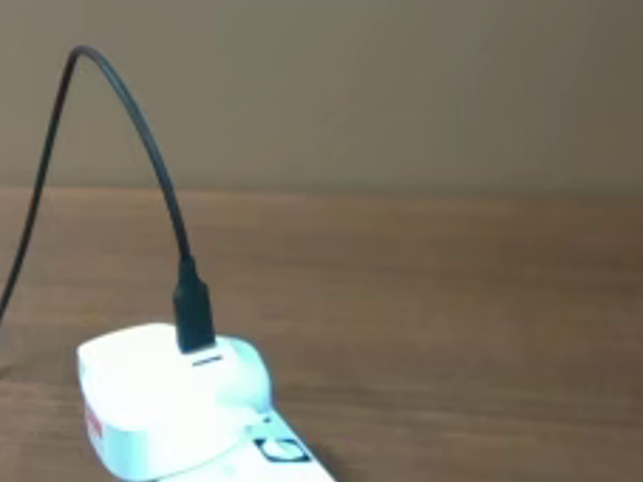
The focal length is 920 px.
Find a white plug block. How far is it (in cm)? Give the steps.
Location: (174, 404)
Endpoints: (85, 421), (264, 367)
Apparent size = √((264 - 85)² + (421 - 367)²) = 187 px
Physical size ≈ 7.1 cm
Depth = focal length · physical size / apparent size = 920 · 7.1 / 187 = 34.9 cm
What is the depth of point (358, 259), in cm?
55.1
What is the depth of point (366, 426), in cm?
40.8
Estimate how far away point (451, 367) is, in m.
0.448
